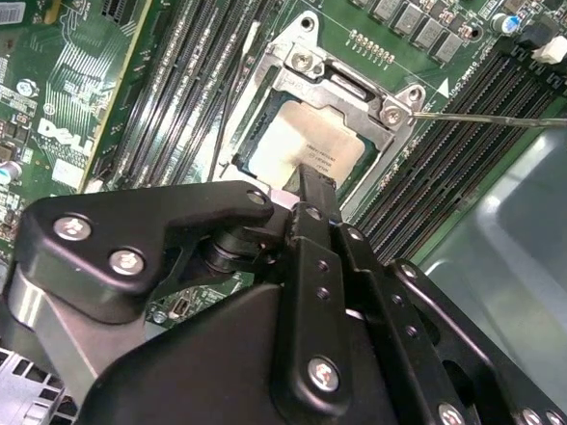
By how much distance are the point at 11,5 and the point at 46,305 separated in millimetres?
109

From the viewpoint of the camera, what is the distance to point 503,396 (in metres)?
0.084

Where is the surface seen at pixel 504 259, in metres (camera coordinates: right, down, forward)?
(0.099, 0.021, 0.170)

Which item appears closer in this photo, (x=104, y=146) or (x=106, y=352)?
(x=106, y=352)

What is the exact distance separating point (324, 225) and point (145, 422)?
3.22 inches

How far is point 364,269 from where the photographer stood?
0.344 ft

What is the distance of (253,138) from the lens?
0.174 metres

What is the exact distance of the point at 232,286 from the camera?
22.3 cm

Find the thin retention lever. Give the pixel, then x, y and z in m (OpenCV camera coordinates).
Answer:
[497,120], at (0.070, -0.030, 0.124)

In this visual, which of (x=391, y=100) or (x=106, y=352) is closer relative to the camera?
(x=106, y=352)

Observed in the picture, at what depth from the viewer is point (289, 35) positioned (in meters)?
0.156

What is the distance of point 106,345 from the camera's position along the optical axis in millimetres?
65

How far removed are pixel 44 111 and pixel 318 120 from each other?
0.125m

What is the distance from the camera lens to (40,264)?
0.065 metres

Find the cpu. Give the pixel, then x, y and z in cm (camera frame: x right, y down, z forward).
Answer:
(309,154), at (1.2, -2.7, 17.6)

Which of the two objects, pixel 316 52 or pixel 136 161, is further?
pixel 136 161

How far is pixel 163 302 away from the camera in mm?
229

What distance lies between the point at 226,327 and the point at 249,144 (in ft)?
0.383

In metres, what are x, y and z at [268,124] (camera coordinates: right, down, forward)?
(-0.007, -0.039, 0.170)
